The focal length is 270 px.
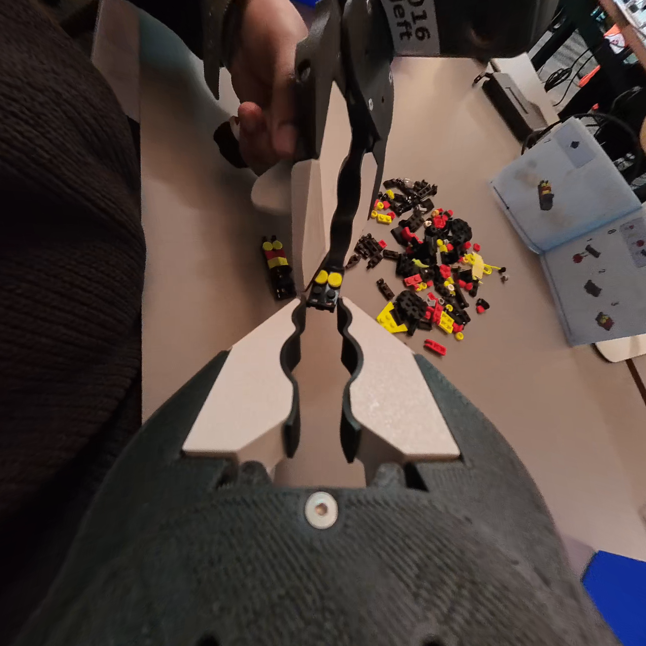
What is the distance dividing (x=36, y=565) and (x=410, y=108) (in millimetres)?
548

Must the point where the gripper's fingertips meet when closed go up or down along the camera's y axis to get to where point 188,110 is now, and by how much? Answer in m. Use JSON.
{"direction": "up", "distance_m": 0.174}

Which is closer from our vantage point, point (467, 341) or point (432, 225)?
point (467, 341)

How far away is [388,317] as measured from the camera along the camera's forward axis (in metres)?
0.248

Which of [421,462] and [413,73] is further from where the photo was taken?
[413,73]

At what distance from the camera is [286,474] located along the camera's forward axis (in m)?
0.182

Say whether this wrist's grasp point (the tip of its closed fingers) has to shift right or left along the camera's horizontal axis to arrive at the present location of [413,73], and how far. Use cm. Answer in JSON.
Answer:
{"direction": "right", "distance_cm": 13.6}

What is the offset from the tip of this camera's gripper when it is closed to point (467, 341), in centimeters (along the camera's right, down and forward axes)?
(15.1, 3.3, 13.0)

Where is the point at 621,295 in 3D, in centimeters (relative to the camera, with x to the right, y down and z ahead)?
(33.6, -3.1, 30.5)

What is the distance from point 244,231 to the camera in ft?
0.739

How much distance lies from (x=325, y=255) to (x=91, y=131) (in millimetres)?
125

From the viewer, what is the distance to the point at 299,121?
132mm

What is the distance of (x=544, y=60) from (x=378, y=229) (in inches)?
102.36

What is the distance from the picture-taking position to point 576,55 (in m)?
2.641

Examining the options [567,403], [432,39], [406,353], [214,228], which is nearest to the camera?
[406,353]

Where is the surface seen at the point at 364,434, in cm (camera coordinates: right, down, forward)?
(1.1, 2.8, 6.9)

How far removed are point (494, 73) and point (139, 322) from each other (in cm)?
66.4

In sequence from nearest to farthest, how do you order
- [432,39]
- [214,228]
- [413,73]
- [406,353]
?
[406,353]
[432,39]
[214,228]
[413,73]

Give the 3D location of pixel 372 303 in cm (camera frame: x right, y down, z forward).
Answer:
(4.6, -1.8, 25.2)

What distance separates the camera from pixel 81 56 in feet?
0.460

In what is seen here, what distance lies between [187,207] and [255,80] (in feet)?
0.326

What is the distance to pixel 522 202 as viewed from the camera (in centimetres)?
36.8

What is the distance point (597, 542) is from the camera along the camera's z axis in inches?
10.37

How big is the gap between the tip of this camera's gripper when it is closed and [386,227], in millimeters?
176

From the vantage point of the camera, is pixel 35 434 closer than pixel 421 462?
No

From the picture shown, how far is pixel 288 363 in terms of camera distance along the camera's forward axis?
0.328 ft

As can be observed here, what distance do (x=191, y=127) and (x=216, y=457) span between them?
281 millimetres
